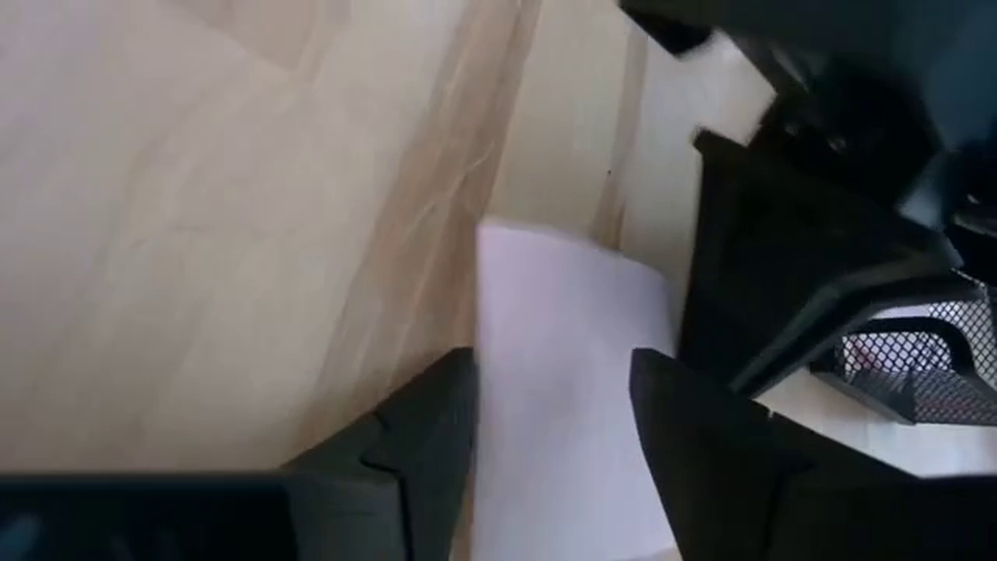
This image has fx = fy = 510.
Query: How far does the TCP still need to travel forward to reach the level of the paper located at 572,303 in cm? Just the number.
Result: 0.9
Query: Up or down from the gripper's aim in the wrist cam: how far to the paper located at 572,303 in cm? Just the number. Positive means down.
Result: -1.2
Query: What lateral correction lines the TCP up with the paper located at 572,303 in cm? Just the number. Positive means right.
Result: 0.5
